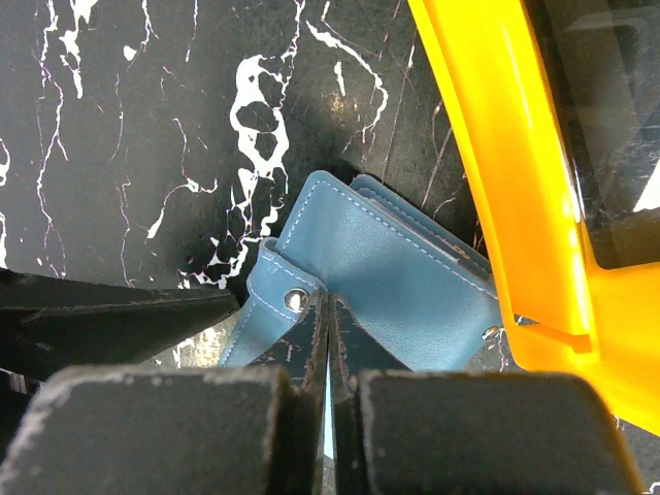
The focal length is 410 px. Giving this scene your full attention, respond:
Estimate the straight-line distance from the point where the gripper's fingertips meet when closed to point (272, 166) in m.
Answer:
0.06

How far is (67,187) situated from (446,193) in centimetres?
18.1

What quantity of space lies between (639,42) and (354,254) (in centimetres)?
9.8

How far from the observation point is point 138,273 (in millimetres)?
201

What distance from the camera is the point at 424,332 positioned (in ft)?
0.46

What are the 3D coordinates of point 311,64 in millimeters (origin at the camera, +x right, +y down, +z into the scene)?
(-8, -65, 140)

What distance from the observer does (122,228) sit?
0.20 meters

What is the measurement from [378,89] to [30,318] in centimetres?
13.2

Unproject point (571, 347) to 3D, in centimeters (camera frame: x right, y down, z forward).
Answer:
(5.6, 2.3, 9.5)

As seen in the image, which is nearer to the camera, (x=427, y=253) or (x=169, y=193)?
(x=427, y=253)

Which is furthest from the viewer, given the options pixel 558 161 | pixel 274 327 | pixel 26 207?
pixel 26 207

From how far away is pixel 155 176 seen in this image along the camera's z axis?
178 mm

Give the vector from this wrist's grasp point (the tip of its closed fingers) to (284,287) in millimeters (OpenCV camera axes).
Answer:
(-17, -6, 3)

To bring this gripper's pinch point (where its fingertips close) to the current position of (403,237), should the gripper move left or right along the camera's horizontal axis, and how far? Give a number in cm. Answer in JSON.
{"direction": "right", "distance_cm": 2.5}

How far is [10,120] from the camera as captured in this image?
19.6cm

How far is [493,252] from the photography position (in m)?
0.11

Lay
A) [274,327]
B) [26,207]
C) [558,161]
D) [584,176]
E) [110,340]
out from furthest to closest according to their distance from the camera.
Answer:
[26,207] > [274,327] > [110,340] > [584,176] > [558,161]

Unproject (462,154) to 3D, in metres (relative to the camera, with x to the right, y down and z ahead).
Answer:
(0.033, -0.025, 0.104)

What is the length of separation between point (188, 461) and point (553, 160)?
0.290ft

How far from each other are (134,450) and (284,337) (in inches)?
2.73

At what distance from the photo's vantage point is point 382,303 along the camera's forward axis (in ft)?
0.47

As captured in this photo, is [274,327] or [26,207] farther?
[26,207]

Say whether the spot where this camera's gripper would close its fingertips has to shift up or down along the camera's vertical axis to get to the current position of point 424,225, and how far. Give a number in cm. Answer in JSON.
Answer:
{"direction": "up", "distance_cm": 2.9}

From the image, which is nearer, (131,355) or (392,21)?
(392,21)

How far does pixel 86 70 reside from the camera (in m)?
0.17

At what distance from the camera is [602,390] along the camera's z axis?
9.0cm

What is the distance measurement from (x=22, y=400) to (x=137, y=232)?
0.272 feet
